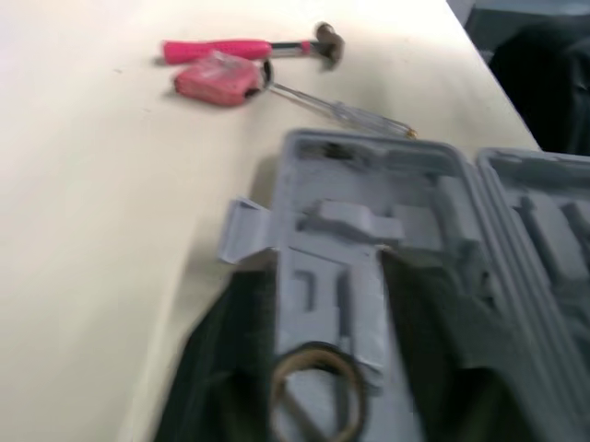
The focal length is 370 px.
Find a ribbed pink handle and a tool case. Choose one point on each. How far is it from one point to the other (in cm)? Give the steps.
Ribbed pink handle: at (179, 52), depth ≈ 33.1 cm
Tool case: at (482, 285), depth ≈ 17.8 cm
Difference across the image ≈ 27.1 cm
Depth difference = 33.1 − 17.8 = 15.3 cm
Distance = √(difference across the image² + depth difference²) = √(27.1² + 15.3²) = 31.1 cm
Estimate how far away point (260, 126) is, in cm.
27.2
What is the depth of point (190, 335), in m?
0.07
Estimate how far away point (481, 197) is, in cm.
21.0
